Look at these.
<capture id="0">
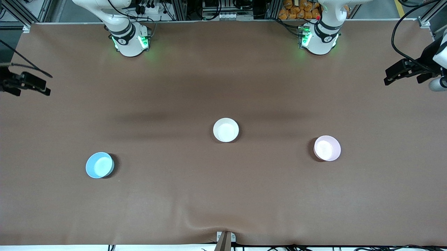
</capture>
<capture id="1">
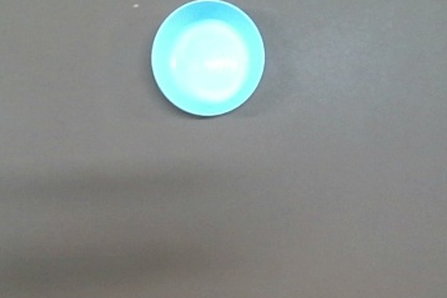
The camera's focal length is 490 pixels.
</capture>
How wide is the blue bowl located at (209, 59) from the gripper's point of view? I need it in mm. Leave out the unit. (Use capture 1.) 127
